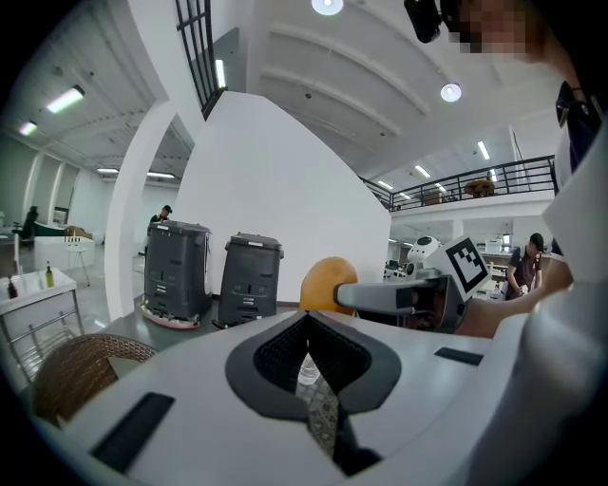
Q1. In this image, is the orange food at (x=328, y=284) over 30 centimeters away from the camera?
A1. no

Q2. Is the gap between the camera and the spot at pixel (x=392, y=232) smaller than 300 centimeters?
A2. no

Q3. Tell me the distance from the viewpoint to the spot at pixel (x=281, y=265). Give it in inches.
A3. Around 79.5 inches.

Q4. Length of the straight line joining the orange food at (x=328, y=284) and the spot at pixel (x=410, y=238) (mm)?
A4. Straight line: 8076 millimeters.

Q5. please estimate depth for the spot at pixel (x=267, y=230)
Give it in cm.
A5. Close to 194.2 centimeters.

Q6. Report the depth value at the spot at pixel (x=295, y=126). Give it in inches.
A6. That's 79.1 inches.

